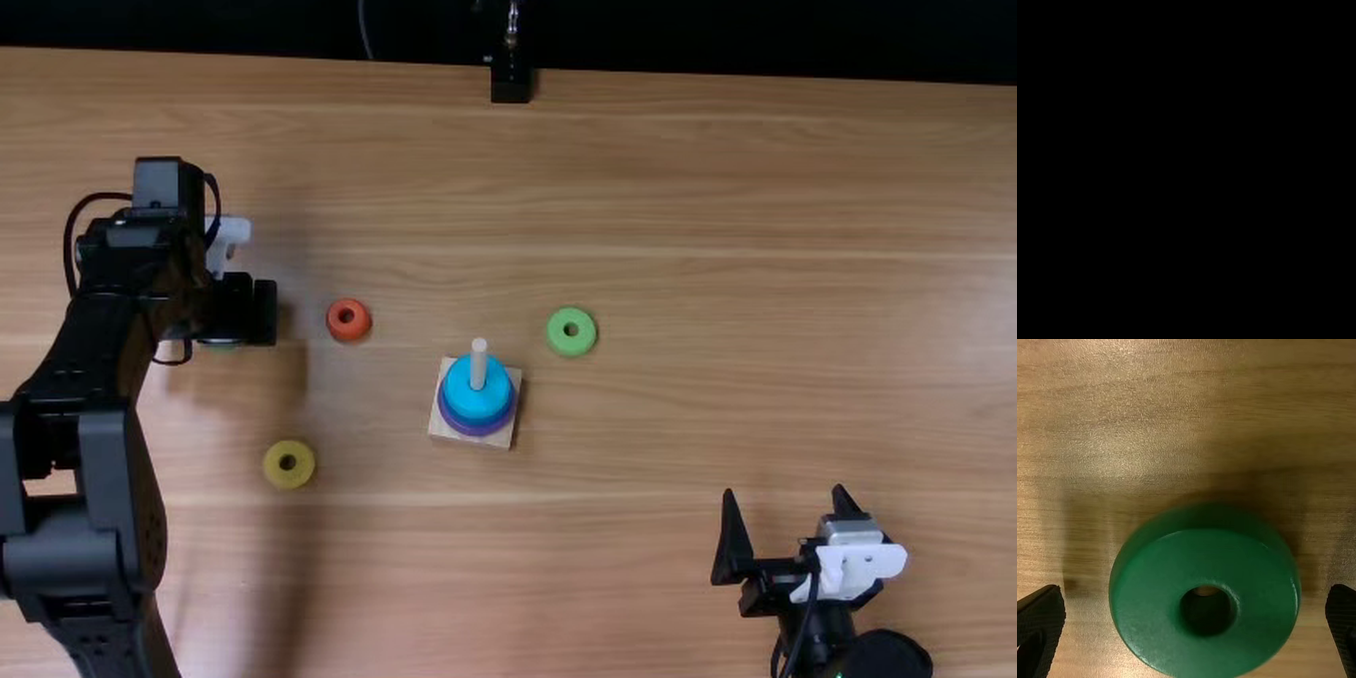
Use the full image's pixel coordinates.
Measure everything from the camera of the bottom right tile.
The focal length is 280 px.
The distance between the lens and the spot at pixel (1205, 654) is 8.3cm.
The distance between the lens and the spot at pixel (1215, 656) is 8.3cm.
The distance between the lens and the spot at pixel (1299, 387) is 7.6cm.
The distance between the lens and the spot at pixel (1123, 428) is 8.1cm.
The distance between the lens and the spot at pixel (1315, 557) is 9.3cm.
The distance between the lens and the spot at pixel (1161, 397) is 7.8cm.
